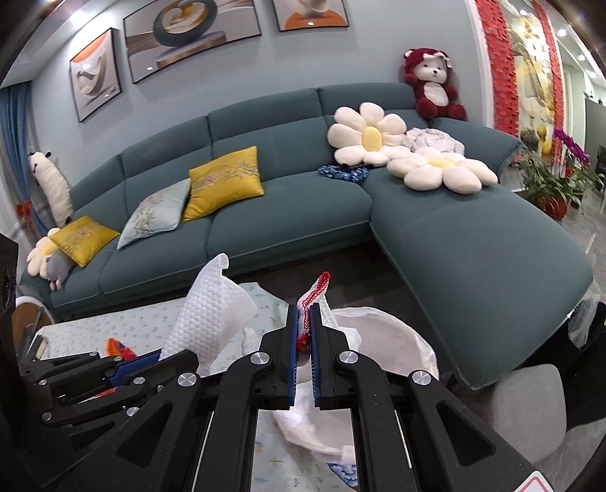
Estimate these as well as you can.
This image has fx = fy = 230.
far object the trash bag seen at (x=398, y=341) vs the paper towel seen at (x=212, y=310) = The trash bag.
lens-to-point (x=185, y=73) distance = 107.0 centimeters.
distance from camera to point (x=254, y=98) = 122.5 centimeters.
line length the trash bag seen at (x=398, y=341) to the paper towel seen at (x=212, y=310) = 34.4 centimeters.
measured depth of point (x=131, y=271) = 88.6 centimeters.
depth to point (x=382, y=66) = 123.4 centimeters.
